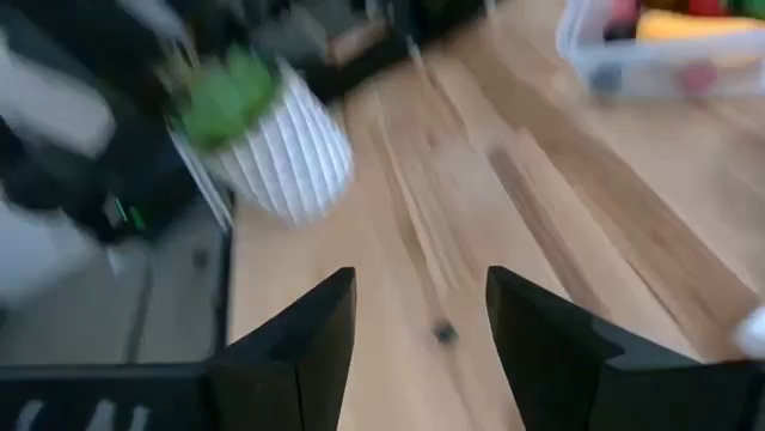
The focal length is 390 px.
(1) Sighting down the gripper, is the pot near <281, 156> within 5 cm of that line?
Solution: Nope
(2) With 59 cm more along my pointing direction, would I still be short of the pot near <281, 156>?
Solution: Nope
